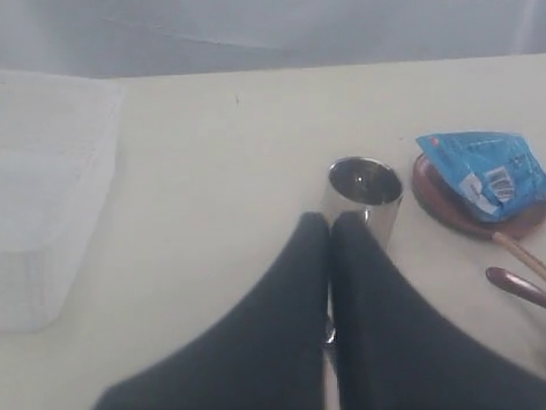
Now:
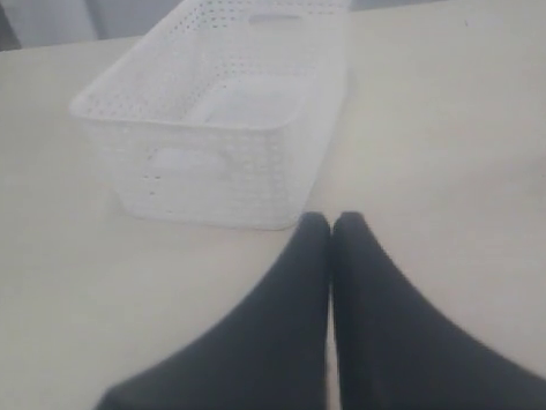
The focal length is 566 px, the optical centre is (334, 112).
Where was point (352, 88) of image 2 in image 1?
[123, 168]
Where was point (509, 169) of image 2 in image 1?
[257, 255]
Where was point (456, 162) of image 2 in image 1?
[213, 249]
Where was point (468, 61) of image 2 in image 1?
[234, 143]
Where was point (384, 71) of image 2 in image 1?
[157, 149]
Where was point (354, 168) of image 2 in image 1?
[118, 258]
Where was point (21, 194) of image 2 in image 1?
out of view
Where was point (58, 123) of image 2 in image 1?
out of view
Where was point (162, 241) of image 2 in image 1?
out of view
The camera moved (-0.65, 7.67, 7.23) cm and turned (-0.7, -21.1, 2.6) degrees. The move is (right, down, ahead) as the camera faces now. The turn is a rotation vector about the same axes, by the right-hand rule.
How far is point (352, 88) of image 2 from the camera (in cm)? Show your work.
Same point in image 1: (123, 168)
Lens distortion: small
Corrected for the turn = (123, 168) rotated by (0.7, 21.1, -2.6) degrees = (343, 162)
Parallax in y = 162 - 88 = 74 px
Pixels from centre = 162 - 112 = 50 px
Depth = (focal length * move down - pixels from centre * move ahead) / parallax = (566 * 7.67 - 50 * 7.23) / 74 = (4341.22 - 361.5) / 74 = 3979.72 / 74 = 53.8 cm
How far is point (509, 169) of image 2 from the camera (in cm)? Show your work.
Same point in image 1: (257, 255)
Lens distortion: small
Corrected for the turn = (257, 255) rotated by (0.7, 21.1, -2.6) degrees = (475, 249)
Parallax in y = 249 - 169 = 80 px
Pixels from centre = 249 - 112 = 137 px
Depth = (focal length * move down - pixels from centre * move ahead) / parallax = (566 * 7.67 - 137 * 7.23) / 80 = (4341.22 - 990.51) / 80 = 3350.71 / 80 = 41.9 cm
